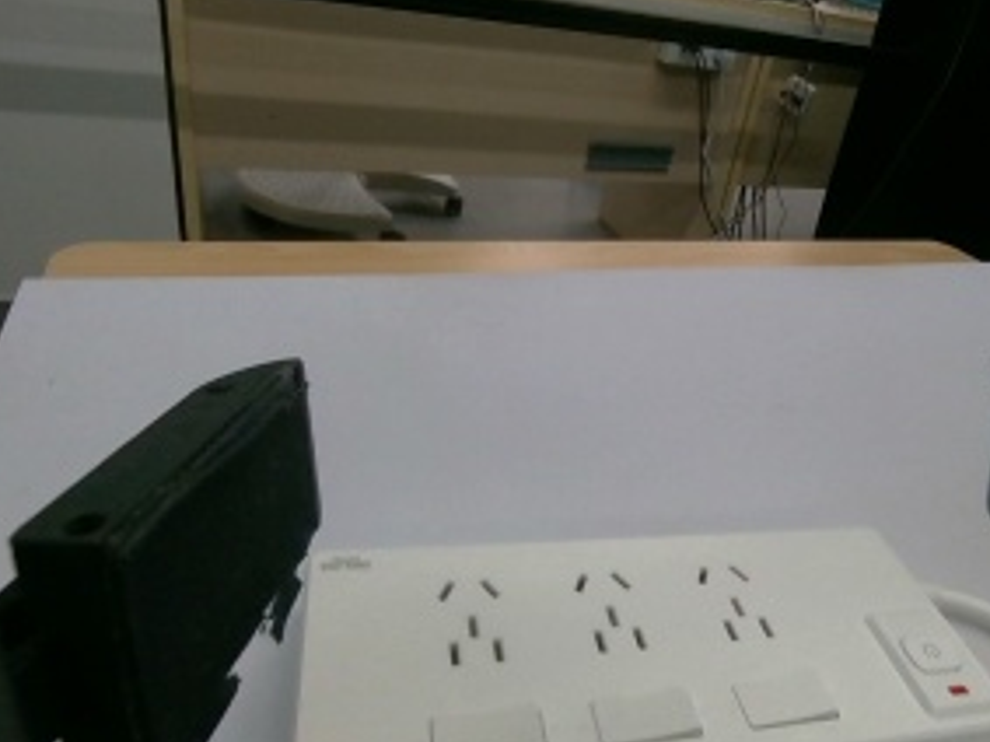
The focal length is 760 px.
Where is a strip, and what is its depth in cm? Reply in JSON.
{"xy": [645, 649], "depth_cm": 23.3}
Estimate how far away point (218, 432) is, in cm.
7.6
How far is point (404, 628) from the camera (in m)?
0.223
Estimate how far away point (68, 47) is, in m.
1.178
